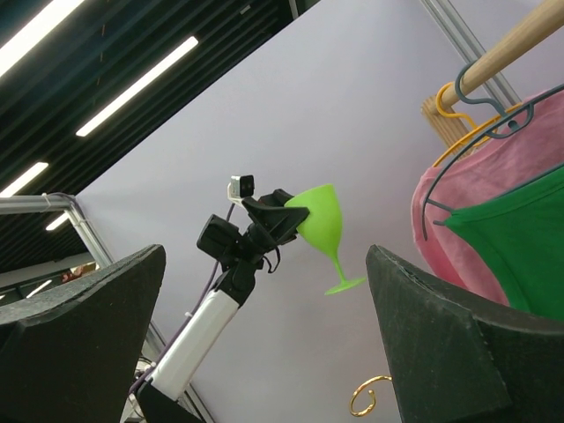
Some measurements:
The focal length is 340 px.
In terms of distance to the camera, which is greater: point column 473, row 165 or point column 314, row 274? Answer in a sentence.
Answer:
Between point column 473, row 165 and point column 314, row 274, the object deeper in the scene is point column 314, row 274.
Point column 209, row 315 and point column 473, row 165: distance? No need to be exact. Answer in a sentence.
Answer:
The segment joining point column 209, row 315 and point column 473, row 165 has a length of 511 millimeters.
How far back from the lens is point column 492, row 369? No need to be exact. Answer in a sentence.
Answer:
From the lens, point column 492, row 369 is about 64 millimeters away.
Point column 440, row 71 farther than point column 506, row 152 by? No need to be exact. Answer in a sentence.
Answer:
The front-to-back separation from point column 506, row 152 back to point column 440, row 71 is 240 millimeters.
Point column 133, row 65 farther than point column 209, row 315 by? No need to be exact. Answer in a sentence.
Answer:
Depth-wise, point column 133, row 65 exceeds point column 209, row 315 by 1791 millimeters.
